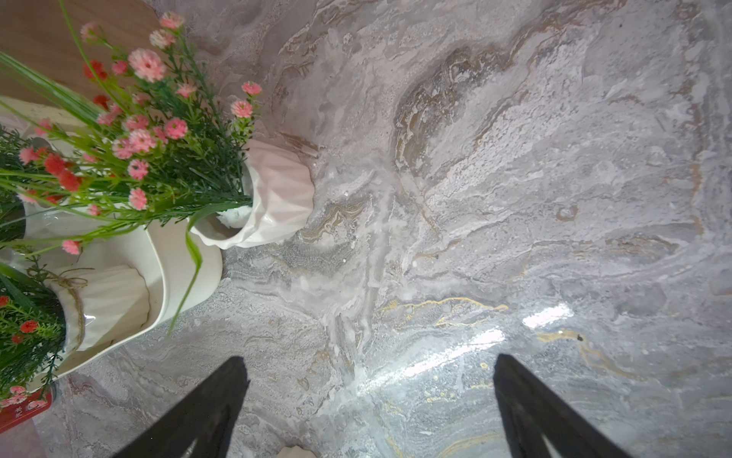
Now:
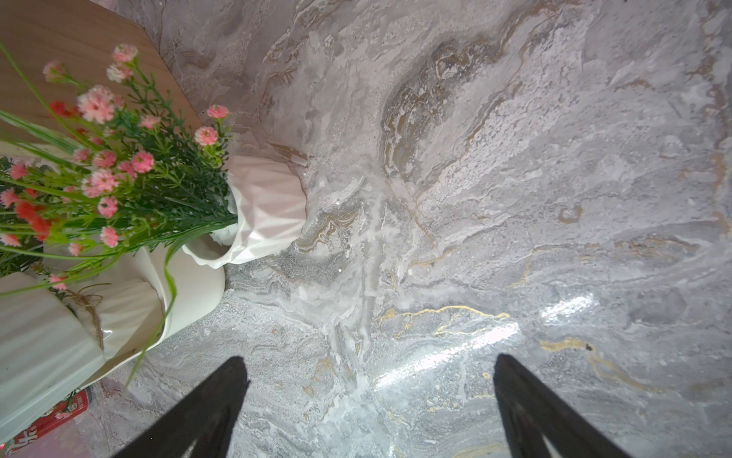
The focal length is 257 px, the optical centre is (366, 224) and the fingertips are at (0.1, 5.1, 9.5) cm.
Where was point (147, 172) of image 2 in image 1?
[178, 140]
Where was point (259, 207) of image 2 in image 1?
[273, 191]
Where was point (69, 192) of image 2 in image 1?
[100, 151]
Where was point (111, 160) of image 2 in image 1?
[144, 124]
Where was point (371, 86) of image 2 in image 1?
[387, 84]
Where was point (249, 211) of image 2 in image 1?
[265, 193]
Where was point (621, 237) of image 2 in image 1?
[611, 235]
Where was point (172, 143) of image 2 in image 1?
[201, 115]
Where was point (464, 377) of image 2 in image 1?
[462, 367]
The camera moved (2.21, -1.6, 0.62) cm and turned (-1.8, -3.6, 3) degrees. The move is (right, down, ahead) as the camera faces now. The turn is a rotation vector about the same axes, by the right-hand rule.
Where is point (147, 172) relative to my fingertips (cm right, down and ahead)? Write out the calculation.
In image 1: (178, 140)
Lens distortion: small
With the camera's turn undone = (178, 140) rotated by (1.8, 3.6, -3) degrees = (196, 144)
Parallax in x = 196 - 147 = 49 px
Pixels from centre = 196 - 366 = -170 px
Depth = (focal length * move right - pixels from centre * move ahead) / parallax = (257 * 2.21 - (-170) * 0.62) / 49 = (567.97 - (-105.4)) / 49 = 673.37 / 49 = 13.7 cm
Right of the camera: about -11.7 cm
Down from the camera: about -2.6 cm
Offset = (right, down, depth) - fingertips = (-11.7, -2.6, 13.7) - (0.1, 5.1, 9.5) = (-11.8, -7.7, 4.2) cm
If I closed now, would that point be between the fingertips? no
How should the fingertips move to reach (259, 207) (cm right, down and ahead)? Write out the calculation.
In image 1: (273, 191)
Lens distortion: small
With the camera's turn undone = (273, 191) rotated by (1.8, 3.6, -3) degrees = (289, 188)
Parallax in x = 289 - 259 = 30 px
Pixels from centre = 289 - 366 = -77 px
Depth = (focal length * move right - pixels from centre * move ahead) / parallax = (257 * 2.21 - (-77) * 0.62) / 30 = (567.97 - (-47.74)) / 30 = 615.71 / 30 = 20.5 cm
Right of the camera: about -8.5 cm
Down from the camera: about -1.2 cm
Offset = (right, down, depth) - fingertips = (-8.5, -1.2, 20.5) - (0.1, 5.1, 9.5) = (-8.6, -6.3, 11.0) cm
If I closed now, would that point be between the fingertips? no
